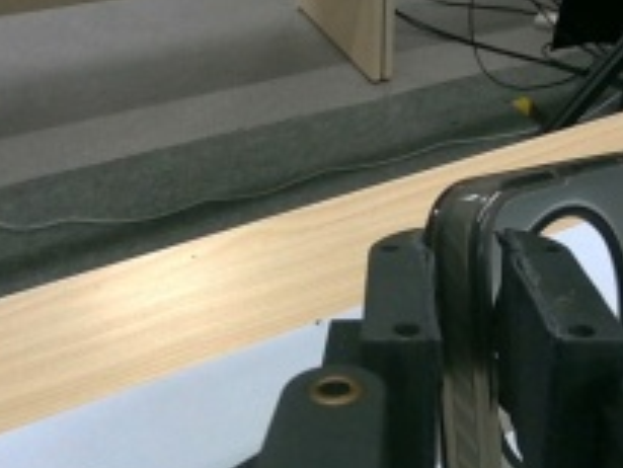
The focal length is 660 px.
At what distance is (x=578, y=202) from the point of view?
0.115 meters

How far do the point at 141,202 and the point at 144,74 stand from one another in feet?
1.869

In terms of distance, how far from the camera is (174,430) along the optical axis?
254mm

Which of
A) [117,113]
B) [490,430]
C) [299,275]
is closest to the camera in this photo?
[490,430]

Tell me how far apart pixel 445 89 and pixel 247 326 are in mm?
1506

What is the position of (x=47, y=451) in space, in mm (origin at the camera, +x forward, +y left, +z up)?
(253, 94, -79)

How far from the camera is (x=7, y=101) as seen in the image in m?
1.797

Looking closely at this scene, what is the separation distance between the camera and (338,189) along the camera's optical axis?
1.432 metres

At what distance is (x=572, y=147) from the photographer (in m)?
0.412

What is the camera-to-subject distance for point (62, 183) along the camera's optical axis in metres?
1.512

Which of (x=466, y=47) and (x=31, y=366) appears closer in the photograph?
(x=31, y=366)

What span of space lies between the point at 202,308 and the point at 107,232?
1.107 meters

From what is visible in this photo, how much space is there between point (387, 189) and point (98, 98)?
5.033 ft

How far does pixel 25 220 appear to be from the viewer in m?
1.432

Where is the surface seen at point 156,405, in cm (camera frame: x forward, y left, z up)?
(26.3, 5.8, -6.6)

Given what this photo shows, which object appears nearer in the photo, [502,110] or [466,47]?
[502,110]

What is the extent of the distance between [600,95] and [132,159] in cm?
106.0

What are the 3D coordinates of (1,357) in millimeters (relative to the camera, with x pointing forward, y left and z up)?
(316, 136, -55)

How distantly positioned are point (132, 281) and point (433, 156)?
1.225 m

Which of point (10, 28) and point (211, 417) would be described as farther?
point (10, 28)

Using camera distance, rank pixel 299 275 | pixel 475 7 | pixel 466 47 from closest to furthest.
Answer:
pixel 299 275, pixel 466 47, pixel 475 7

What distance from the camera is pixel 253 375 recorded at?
0.882 feet

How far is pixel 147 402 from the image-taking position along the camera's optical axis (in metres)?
0.265
